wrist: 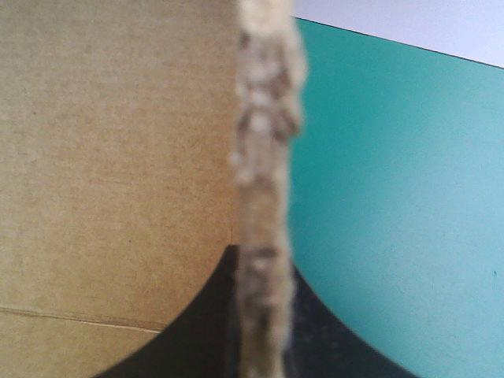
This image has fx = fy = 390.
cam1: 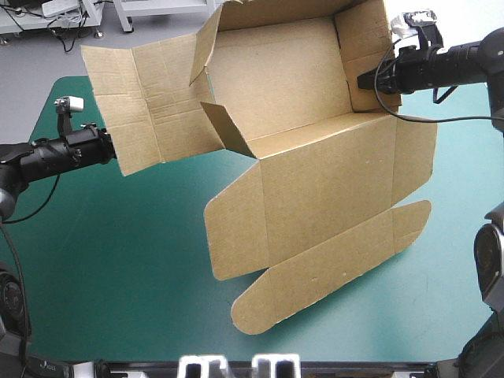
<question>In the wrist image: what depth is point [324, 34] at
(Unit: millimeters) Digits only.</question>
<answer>521</answer>
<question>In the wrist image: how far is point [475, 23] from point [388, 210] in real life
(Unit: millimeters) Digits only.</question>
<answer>240</answer>
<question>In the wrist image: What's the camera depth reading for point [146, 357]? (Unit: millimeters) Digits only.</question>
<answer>64</answer>
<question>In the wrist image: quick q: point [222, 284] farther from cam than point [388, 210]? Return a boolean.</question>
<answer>false</answer>
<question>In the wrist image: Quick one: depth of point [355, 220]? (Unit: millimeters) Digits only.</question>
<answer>399</answer>
